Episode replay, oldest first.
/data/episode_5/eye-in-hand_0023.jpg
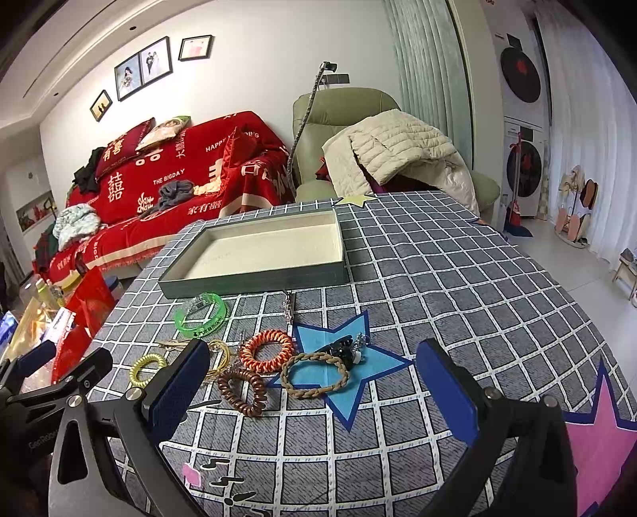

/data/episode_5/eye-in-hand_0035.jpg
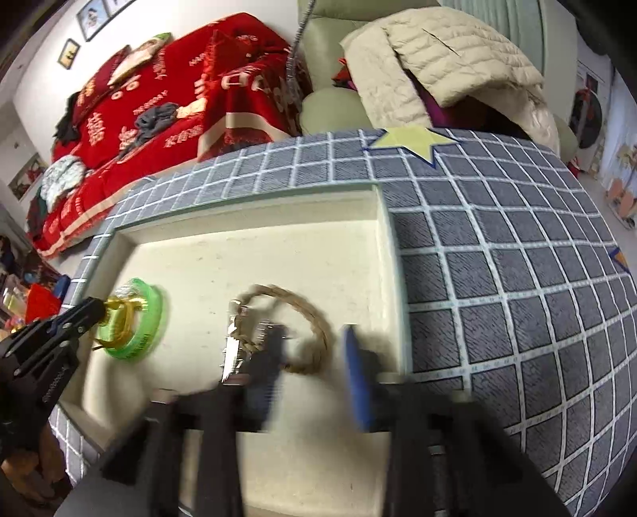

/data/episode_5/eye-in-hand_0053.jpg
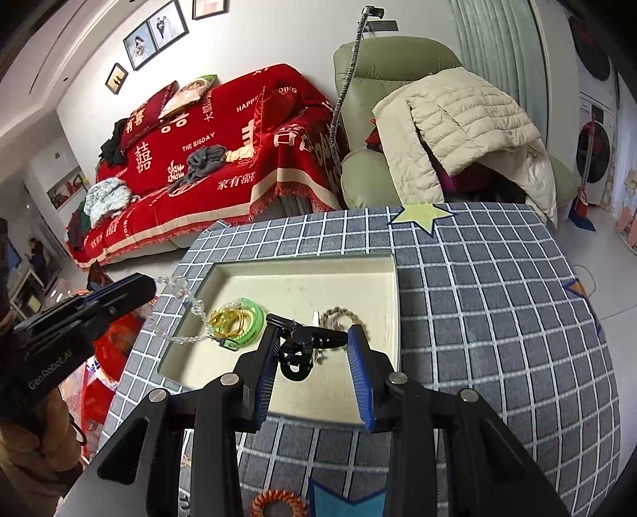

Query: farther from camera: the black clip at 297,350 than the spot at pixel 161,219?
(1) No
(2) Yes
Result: 1
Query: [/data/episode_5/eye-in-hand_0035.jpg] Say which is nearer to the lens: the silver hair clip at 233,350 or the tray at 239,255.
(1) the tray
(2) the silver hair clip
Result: 2
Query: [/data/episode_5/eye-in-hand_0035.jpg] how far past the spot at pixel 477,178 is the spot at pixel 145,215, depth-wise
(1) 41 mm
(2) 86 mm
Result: 2
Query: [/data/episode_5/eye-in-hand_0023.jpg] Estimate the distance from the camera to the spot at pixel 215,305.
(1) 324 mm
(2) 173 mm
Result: 1
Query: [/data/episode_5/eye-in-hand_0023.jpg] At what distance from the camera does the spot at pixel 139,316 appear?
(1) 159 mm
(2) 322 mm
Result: 2
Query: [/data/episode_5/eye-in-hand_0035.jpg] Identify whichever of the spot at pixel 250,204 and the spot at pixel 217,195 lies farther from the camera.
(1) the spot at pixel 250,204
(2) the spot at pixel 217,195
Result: 2
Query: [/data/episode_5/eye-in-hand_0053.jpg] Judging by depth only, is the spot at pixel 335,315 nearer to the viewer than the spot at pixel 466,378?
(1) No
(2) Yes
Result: 1
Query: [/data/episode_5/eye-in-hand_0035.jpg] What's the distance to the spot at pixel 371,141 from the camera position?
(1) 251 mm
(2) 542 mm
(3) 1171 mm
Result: 1
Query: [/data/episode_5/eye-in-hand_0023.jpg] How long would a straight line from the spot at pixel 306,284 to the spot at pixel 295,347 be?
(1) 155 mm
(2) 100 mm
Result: 2
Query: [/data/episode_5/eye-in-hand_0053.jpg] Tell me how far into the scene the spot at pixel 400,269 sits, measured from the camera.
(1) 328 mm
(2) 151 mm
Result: 1
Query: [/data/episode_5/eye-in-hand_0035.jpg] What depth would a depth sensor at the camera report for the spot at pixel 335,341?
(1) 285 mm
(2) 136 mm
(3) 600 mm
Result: 2
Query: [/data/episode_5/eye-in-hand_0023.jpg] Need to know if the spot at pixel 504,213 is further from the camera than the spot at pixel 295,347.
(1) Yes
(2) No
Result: 1
